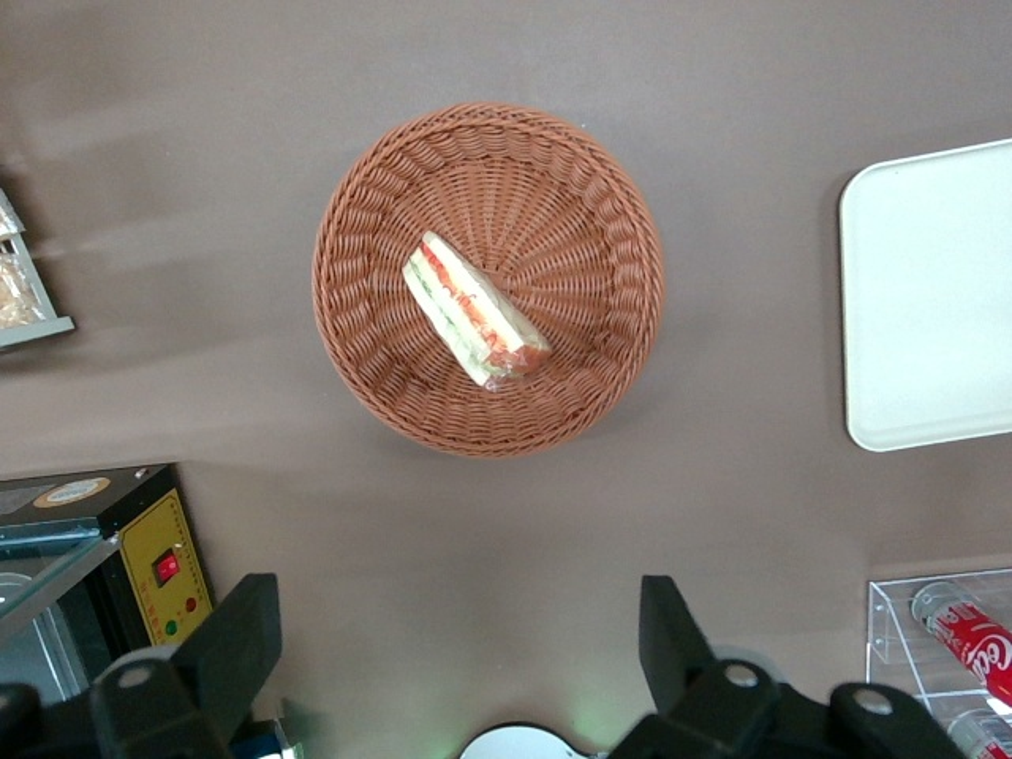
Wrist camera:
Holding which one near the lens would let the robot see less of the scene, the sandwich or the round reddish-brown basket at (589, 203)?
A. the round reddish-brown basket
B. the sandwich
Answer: A.
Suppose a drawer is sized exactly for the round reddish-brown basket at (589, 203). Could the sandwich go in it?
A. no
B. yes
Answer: B.
